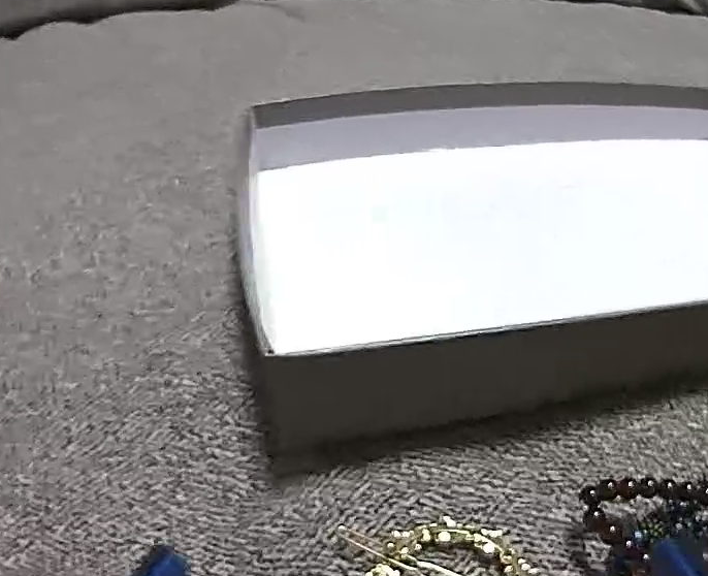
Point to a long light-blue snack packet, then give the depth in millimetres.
long light-blue snack packet not found
Point to a shallow grey box.
(609, 361)
The point at (13, 509) or the point at (38, 365), which one's closer?
point at (13, 509)
The point at (678, 380) — depth, in millimetres? Just the number.
185
